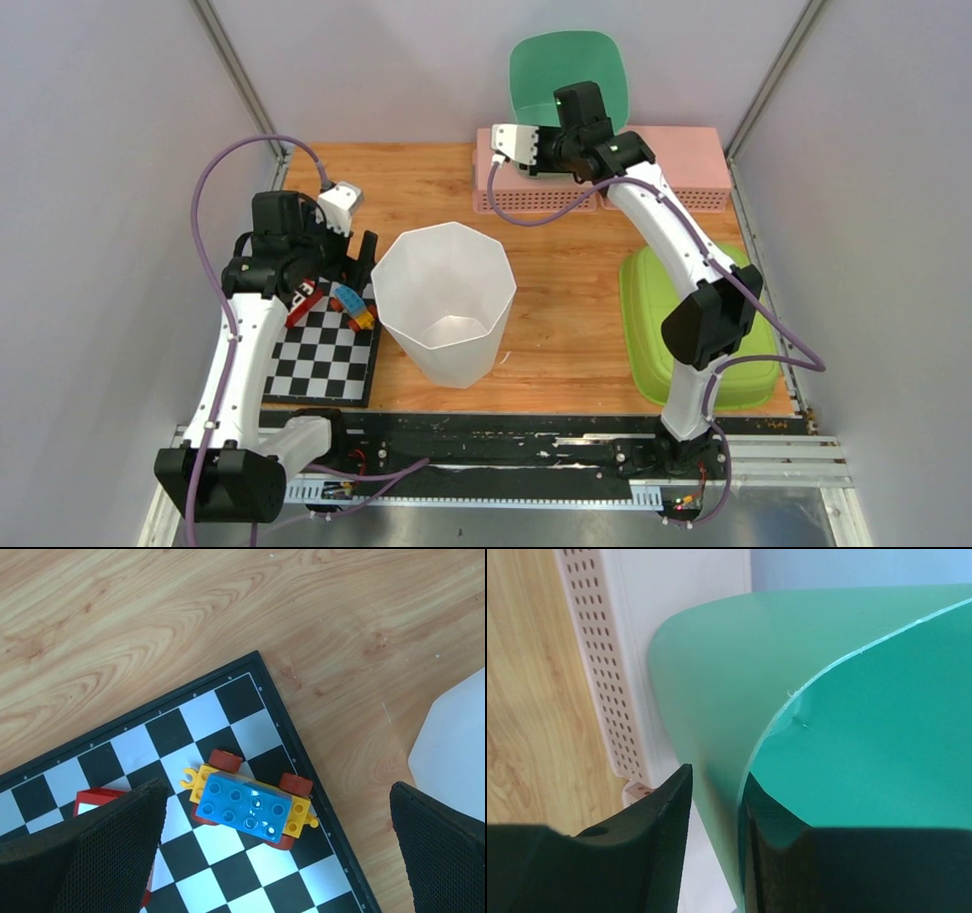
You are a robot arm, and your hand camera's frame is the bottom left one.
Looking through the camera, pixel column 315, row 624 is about 35 centimetres away.
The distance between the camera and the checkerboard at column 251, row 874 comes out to 33 centimetres.
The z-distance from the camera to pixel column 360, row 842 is 34 centimetres.
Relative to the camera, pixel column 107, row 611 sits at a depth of 38 centimetres.
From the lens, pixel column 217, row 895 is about 34 centimetres away.
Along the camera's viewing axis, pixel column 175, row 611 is 37 centimetres out.
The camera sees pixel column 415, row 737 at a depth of 33 centimetres.
